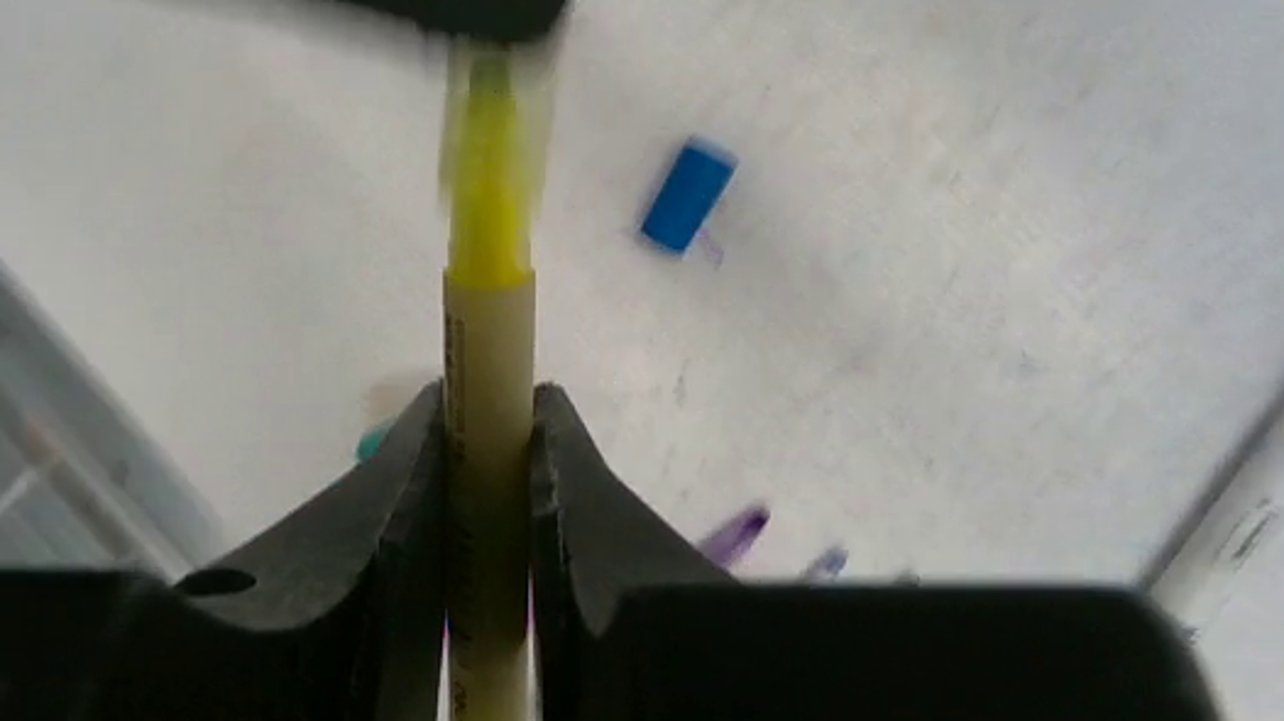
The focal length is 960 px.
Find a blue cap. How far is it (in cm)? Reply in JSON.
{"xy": [700, 174], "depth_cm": 26.4}
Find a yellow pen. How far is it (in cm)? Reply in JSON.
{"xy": [490, 169], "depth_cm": 10.9}
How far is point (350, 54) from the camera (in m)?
0.293
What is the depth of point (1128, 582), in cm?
27.2
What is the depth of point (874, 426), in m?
0.279
